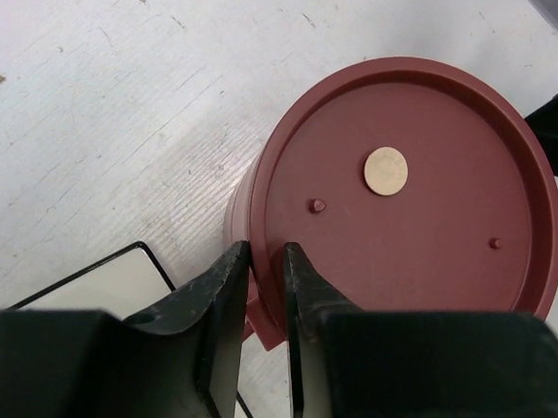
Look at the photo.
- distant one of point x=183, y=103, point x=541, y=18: Point x=541, y=18
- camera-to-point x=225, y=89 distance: 284 millimeters
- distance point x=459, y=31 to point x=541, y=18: 96 millimeters
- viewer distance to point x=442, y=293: 166 millimeters
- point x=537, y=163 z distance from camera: 170 millimeters
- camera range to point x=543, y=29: 358 millimeters
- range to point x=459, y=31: 337 millimeters
